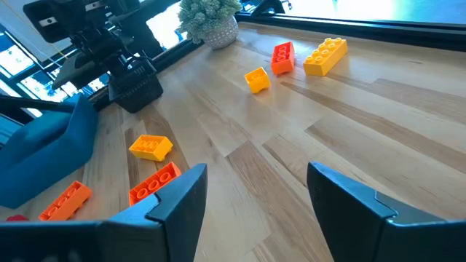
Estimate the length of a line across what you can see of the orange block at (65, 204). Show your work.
True span: about 3.4 cm
Endpoints: (58, 197), (74, 213)
Apparent span = sqrt((74 - 58)^2 + (213 - 197)^2) = 23 px
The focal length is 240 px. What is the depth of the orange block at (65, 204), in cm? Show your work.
Depth = focal length * true span / apparent span = 240 * 3.4 / 23 = 35.5 cm
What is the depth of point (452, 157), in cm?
18.5
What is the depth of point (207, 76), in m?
0.506
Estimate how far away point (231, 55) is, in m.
0.536
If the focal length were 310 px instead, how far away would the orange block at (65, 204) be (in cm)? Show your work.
Depth = focal length * true span / apparent span = 310 * 3.4 / 23 = 45.8 cm
